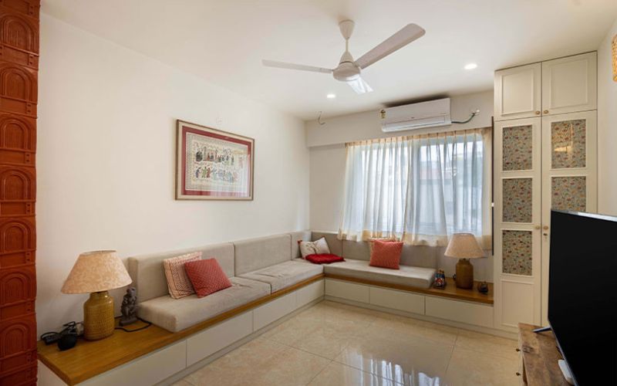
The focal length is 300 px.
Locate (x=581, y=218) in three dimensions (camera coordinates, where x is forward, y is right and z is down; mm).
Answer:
(1379, 1276, 117)

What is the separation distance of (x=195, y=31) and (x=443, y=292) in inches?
147

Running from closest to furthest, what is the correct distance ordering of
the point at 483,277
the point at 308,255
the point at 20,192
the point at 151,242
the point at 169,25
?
the point at 20,192 → the point at 169,25 → the point at 151,242 → the point at 483,277 → the point at 308,255

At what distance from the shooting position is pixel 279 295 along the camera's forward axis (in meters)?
3.45

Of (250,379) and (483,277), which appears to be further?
(483,277)

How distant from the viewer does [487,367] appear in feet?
8.50

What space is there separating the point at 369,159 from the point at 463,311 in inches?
98.2

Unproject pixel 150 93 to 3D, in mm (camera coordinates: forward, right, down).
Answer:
(2953, -1585, -999)

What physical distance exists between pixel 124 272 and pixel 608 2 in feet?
13.3

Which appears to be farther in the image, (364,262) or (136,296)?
(364,262)

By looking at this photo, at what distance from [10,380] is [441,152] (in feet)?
15.6

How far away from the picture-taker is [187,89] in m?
3.31

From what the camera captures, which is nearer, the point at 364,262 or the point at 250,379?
the point at 250,379

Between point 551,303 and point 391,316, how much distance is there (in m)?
2.21

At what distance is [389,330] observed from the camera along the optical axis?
333 cm

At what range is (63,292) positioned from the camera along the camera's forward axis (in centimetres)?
212

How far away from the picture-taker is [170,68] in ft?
10.2

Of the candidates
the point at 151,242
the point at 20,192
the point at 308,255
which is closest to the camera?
the point at 20,192

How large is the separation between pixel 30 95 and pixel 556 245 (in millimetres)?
3519

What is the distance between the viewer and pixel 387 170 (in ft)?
15.2

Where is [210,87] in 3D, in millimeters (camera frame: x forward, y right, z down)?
(3564, -1187, -1270)

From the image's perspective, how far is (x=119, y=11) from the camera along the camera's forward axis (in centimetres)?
221

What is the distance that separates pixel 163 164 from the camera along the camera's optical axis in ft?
10.1
